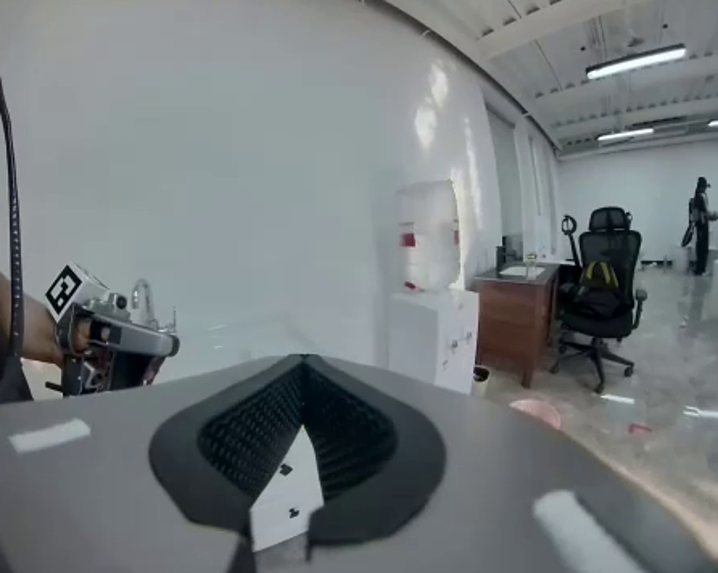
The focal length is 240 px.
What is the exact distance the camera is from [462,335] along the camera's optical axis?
3.423 ft

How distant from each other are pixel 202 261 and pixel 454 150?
190.5 cm

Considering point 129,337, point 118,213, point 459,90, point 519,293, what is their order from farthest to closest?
point 459,90, point 519,293, point 118,213, point 129,337

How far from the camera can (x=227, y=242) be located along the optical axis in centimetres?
81.7

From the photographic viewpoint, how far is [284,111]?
2.796 ft

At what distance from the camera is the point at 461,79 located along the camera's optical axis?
1.77 metres

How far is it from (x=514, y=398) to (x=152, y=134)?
2410 mm

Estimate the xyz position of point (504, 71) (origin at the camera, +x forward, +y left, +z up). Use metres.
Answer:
(2.036, -1.863, 2.349)

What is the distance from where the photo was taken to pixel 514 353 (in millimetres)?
1662

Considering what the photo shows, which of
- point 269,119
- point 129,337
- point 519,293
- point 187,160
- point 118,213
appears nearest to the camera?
point 129,337

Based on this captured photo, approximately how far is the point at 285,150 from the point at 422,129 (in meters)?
1.05

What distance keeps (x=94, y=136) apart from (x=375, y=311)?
4.895 ft

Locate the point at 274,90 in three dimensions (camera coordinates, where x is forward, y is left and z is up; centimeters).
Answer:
(80.2, 34.4, 85.5)

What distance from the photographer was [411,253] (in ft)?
3.38

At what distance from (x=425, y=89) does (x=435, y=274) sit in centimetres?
144.1

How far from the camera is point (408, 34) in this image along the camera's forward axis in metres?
1.29

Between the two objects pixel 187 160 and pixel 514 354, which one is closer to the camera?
pixel 187 160

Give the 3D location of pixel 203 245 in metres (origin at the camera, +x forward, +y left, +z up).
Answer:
(0.762, 0.564, 0.135)

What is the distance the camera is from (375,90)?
115.3 centimetres

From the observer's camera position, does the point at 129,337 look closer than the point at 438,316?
Yes

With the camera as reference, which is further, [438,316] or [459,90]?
[459,90]

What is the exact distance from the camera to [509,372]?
178.2 cm

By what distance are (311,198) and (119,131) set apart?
2.713 feet
